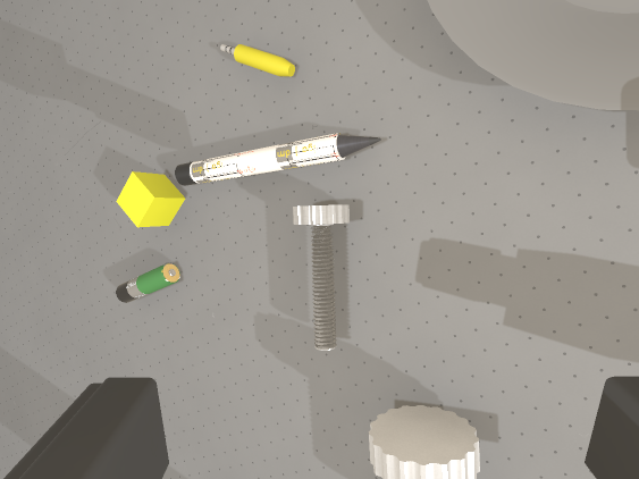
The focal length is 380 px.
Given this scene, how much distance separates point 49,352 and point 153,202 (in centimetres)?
21.0

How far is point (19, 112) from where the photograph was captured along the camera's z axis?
13.03 inches

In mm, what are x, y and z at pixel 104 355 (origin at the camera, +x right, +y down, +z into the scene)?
(-169, 92, 306)

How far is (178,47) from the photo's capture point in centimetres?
24.7

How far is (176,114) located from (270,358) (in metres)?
0.168

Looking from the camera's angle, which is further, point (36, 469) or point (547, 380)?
point (547, 380)

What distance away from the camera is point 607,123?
150mm

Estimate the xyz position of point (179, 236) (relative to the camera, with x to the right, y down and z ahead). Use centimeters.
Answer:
(-9.4, -0.2, 26.0)

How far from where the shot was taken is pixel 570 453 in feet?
0.540

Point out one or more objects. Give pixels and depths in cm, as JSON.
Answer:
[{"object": "plug", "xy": [261, 60], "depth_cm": 20.9}, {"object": "battery", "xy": [148, 283], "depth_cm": 25.6}, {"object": "marker", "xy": [272, 158], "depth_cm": 20.6}, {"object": "block", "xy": [150, 199], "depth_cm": 23.5}, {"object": "bolt", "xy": [322, 267], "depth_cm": 19.3}]

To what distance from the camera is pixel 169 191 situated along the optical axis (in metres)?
0.249

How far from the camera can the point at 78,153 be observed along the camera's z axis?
30.0 cm

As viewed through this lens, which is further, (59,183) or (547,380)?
(59,183)

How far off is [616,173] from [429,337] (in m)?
0.107

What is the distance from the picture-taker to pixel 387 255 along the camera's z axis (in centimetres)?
19.6

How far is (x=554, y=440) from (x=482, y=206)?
110 mm

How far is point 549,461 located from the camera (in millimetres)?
169
